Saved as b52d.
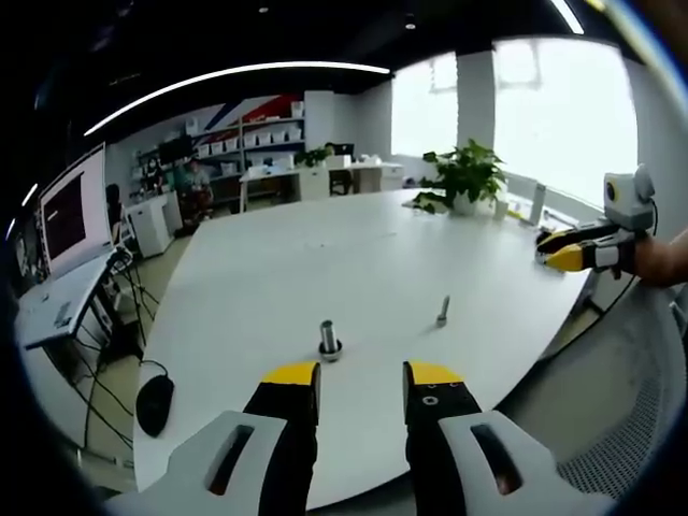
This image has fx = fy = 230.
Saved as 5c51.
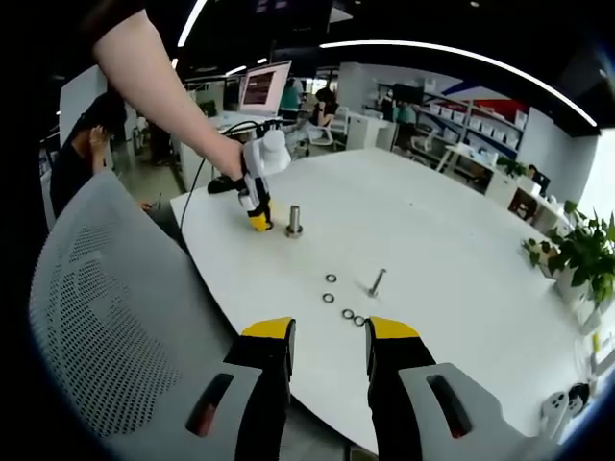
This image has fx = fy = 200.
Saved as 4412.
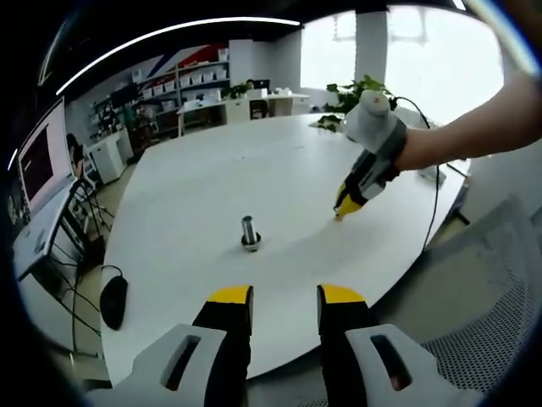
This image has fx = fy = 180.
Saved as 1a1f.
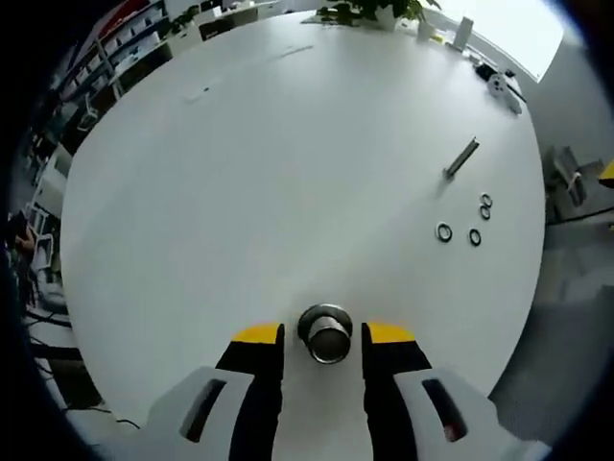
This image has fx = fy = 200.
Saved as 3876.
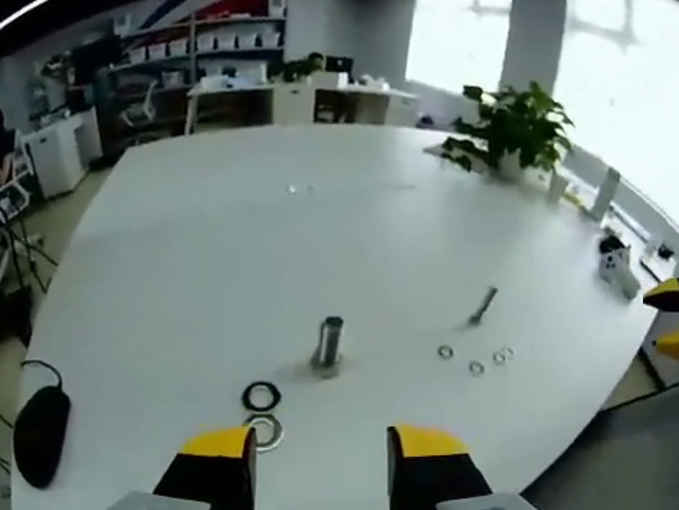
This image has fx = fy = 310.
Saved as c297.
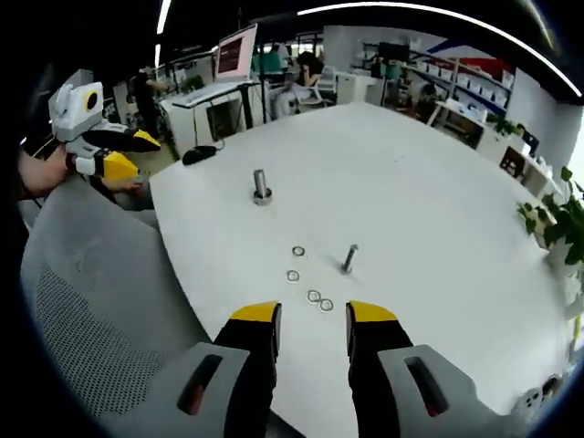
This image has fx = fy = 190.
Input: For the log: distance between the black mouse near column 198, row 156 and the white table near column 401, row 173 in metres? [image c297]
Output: Approx. 0.560 metres
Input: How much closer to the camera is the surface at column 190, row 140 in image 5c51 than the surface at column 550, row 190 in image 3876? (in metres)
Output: 0.592 metres
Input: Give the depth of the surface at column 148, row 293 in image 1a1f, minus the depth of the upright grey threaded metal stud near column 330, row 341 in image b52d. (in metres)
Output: -0.159 metres
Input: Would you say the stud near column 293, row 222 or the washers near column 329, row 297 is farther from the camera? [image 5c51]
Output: The stud
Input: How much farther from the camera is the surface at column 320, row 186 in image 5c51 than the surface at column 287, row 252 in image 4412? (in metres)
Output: 0.315 metres
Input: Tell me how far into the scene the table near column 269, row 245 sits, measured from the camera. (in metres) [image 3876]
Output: Approx. 0.434 metres
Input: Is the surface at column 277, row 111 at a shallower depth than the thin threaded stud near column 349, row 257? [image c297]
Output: Nope
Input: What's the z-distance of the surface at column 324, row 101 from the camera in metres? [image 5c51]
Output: Approx. 2.135 metres
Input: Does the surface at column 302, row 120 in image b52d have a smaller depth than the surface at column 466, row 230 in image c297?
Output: Nope
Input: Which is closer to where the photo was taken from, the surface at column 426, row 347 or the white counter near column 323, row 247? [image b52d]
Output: The surface at column 426, row 347
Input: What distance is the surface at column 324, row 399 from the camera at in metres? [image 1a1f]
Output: Approx. 0.125 metres
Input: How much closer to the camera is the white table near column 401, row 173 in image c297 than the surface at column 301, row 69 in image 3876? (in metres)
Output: 2.339 metres
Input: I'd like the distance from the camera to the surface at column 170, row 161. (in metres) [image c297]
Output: Approx. 2.055 metres
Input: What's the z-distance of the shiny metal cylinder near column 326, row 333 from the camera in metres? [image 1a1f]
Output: Approx. 0.082 metres
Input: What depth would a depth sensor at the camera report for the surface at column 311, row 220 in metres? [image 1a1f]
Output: Approx. 0.172 metres
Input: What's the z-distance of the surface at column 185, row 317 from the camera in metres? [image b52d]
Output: Approx. 0.378 metres
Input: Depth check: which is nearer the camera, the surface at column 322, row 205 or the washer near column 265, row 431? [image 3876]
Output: The washer near column 265, row 431
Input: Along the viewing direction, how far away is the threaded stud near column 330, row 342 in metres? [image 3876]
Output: Approx. 0.254 metres
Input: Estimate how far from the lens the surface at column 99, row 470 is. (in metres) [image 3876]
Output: Approx. 0.151 metres
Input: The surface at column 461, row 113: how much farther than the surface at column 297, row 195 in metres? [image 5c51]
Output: Approx. 2.790 metres
